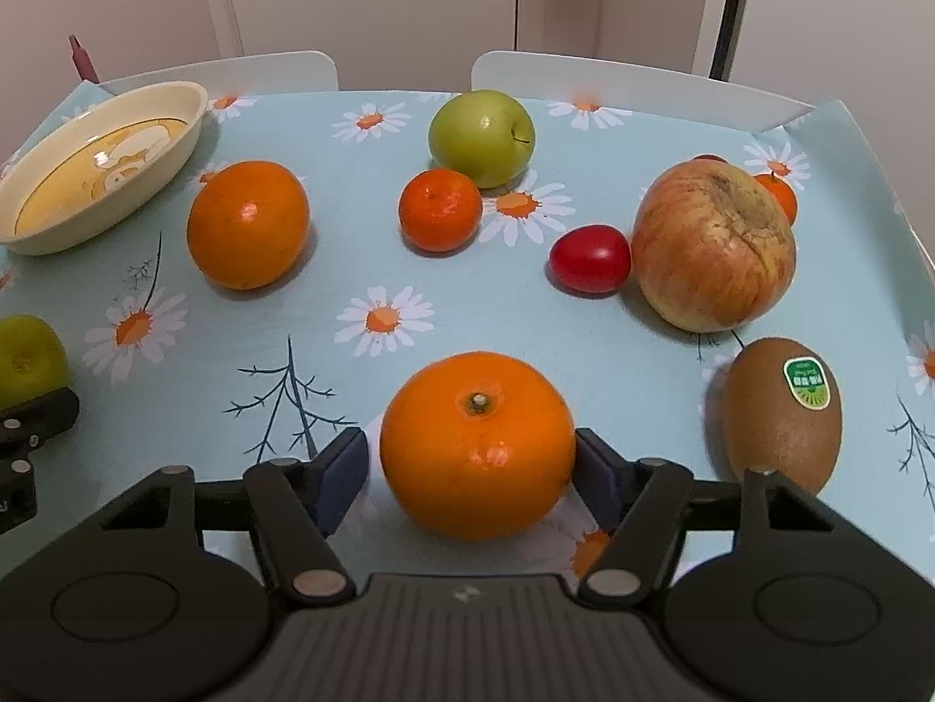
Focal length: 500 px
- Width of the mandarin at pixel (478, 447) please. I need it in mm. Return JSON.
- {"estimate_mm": 48}
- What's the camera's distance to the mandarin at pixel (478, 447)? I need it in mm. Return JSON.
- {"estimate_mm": 112}
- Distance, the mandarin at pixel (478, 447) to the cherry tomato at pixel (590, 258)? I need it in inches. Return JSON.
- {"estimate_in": 4.7}
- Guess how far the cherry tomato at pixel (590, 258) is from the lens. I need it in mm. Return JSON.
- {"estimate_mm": 204}
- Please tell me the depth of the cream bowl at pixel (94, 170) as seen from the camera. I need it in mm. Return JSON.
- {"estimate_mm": 301}
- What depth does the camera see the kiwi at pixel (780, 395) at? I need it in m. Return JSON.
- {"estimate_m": 0.140}
